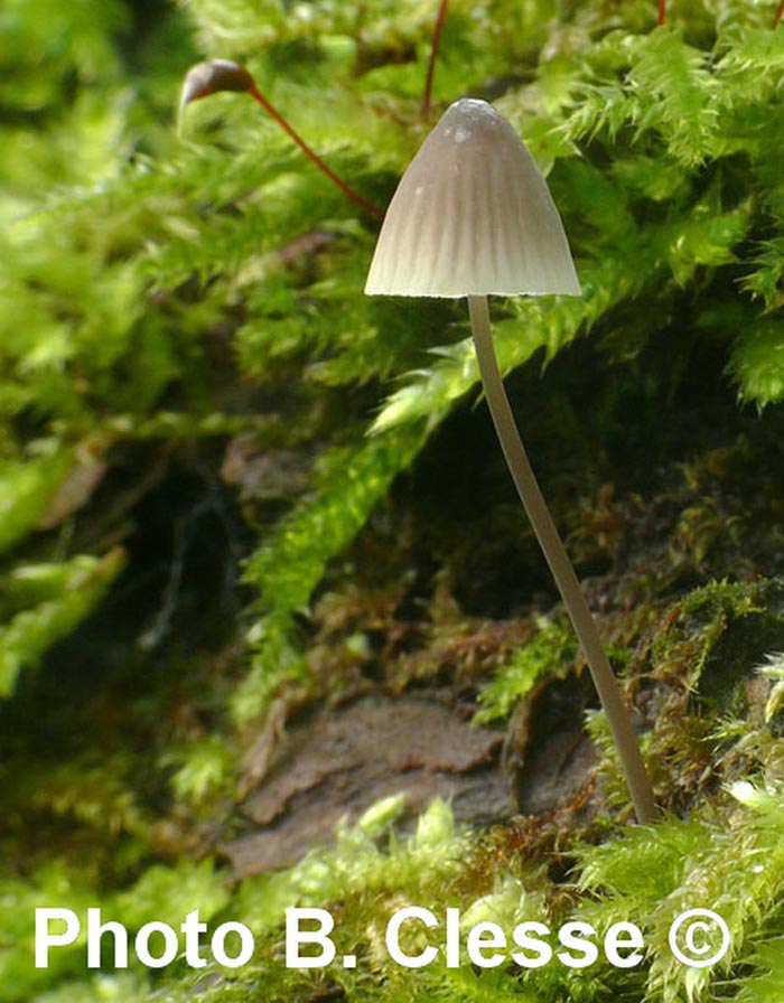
Depth-wise, the reddish moss stalk located at (x=313, y=153) or the mushroom located at (x=483, y=255): which comes first? Reply in plain English.
The mushroom is closer to the camera.
The surface at (x=26, y=751) or the mushroom stem located at (x=558, y=564), which one's closer? Reply in plain English.
Pretty sure it's the mushroom stem located at (x=558, y=564).
How far into the scene is the surface at (x=472, y=776), counting from the camera (cm)? Round it. Reply in plain English.
Roughly 11 centimetres from the viewpoint.
In this picture, how far from the camera is the surface at (x=600, y=56) (cm)? Round it. Reply in plain English.
Close to 11 centimetres.
Estimate the distance from the camera to the surface at (x=772, y=571). Give it in cm. Round it. Reply in plain English.
Roughly 10 centimetres from the viewpoint.
